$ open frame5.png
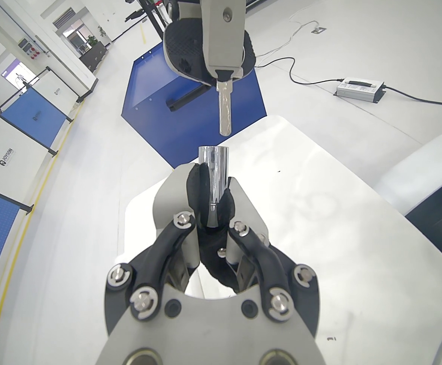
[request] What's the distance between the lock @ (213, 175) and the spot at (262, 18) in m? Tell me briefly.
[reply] approx 3.82m
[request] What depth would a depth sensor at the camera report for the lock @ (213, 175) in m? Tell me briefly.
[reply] Depth: 0.11m.
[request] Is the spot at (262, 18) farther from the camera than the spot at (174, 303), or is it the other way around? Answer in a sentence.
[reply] The spot at (262, 18) is the farther one.
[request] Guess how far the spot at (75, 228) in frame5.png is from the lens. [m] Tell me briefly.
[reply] 1.73m or so.
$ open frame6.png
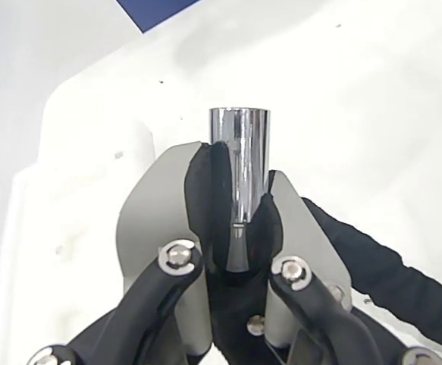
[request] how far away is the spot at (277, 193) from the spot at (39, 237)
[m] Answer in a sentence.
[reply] My estimate is 0.41m.
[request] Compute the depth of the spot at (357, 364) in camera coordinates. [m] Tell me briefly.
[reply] Close to 0.07m.
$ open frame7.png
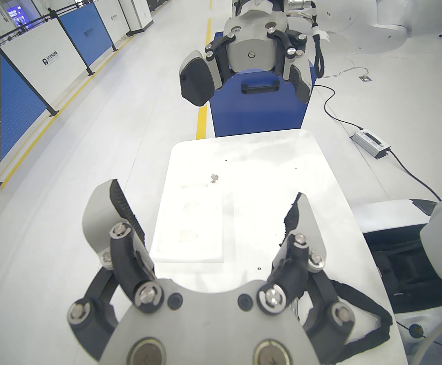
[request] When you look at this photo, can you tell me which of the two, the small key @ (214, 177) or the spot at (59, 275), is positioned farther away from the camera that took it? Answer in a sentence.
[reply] The spot at (59, 275) lies farther out.
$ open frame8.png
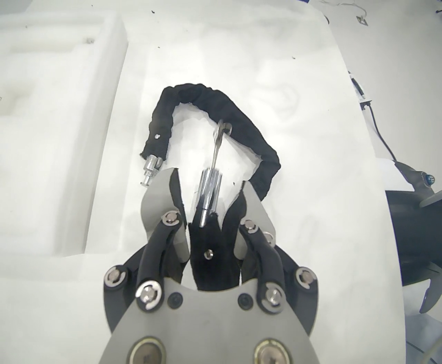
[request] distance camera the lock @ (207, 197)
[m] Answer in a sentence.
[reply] I'd say 0.12m.
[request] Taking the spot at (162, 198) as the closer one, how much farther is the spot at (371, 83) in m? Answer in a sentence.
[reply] That's about 1.15m.
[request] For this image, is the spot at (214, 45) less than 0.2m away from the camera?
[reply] no
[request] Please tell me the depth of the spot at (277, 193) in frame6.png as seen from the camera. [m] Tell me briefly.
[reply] Somewhere near 0.11m.
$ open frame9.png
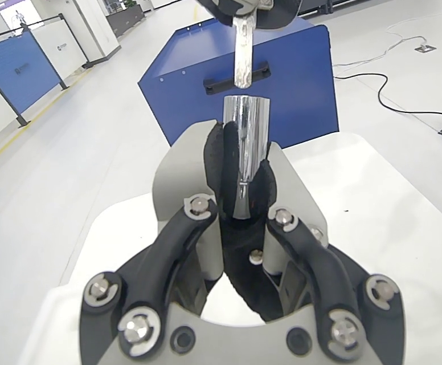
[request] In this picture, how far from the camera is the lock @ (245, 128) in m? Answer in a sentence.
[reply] The camera is 0.11m from the lock @ (245, 128).
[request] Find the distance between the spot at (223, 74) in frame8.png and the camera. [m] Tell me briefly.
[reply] Depth: 0.24m.
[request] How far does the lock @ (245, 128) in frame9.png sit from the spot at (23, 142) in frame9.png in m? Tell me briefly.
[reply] Just about 4.00m.
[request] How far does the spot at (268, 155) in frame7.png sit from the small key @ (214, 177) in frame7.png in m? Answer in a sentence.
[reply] I'd say 0.24m.
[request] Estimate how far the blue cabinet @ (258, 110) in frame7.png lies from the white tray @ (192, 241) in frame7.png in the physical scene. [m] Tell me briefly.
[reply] 0.59m or so.
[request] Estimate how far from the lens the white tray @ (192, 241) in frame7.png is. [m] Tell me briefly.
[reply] Roughly 0.46m.
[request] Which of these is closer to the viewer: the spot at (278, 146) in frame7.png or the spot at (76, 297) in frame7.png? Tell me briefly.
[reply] the spot at (278, 146) in frame7.png
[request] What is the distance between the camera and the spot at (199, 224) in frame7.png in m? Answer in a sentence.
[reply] The depth is 0.48m.
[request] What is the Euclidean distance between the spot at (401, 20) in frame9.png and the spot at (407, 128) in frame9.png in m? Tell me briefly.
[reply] 2.07m
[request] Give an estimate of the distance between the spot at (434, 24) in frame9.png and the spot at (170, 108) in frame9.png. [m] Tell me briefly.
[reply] Around 3.02m.
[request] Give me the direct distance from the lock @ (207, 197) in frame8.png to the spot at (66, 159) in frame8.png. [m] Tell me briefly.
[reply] 0.13m or so.
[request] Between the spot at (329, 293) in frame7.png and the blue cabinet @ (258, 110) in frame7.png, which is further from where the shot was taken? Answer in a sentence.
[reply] It's the blue cabinet @ (258, 110) in frame7.png.
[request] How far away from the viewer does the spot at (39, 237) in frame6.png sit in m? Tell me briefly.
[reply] Roughly 0.44m from the viewpoint.
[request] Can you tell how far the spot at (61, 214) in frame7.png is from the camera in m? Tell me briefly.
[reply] About 1.40m.
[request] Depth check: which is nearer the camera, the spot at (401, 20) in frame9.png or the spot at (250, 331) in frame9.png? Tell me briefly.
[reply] The spot at (250, 331) in frame9.png, it seems.
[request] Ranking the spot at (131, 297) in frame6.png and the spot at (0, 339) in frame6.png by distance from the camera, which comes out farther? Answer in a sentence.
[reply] The farther one is the spot at (0, 339) in frame6.png.
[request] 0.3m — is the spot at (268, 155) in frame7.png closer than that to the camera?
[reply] no
